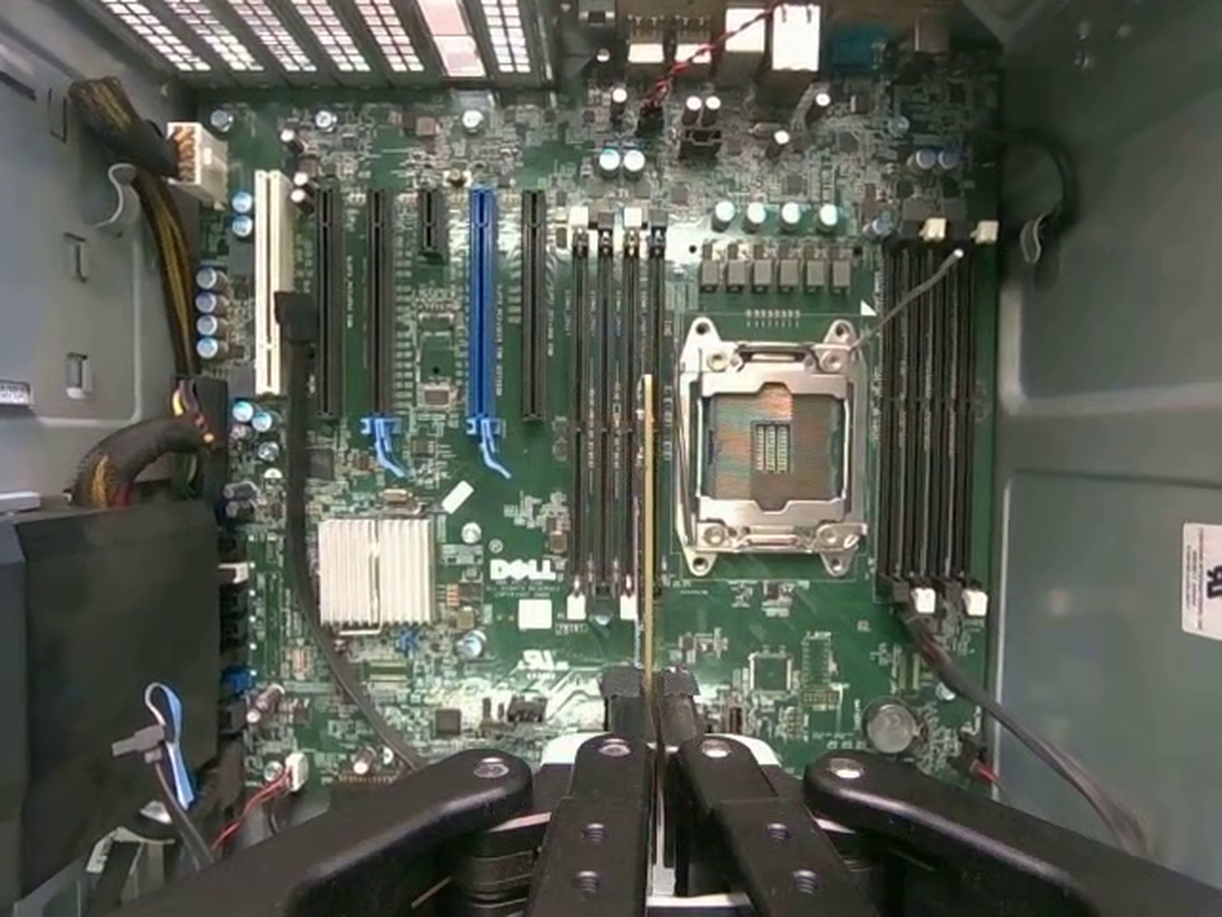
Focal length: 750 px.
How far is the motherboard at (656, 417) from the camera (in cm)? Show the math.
Real span ≈ 30.5 cm
Edge pixels: (234, 422), (992, 414)
Span in pixels = √((992 - 234)² + (422 - 414)²) = 758 px
Depth = focal length × real span / span in pixels = 750 × 30.5 / 758 = 30.2 cm
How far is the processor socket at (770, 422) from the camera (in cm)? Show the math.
Real span ≈ 8.3 cm
Edge pixels: (769, 550), (772, 342)
Span in pixels = √((772 - 769)² + (550 - 342)²) = 208 px
Depth = focal length × real span / span in pixels = 750 × 8.3 / 208 = 29.9 cm
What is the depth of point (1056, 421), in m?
0.269
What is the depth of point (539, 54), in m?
0.275
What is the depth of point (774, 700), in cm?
31.0
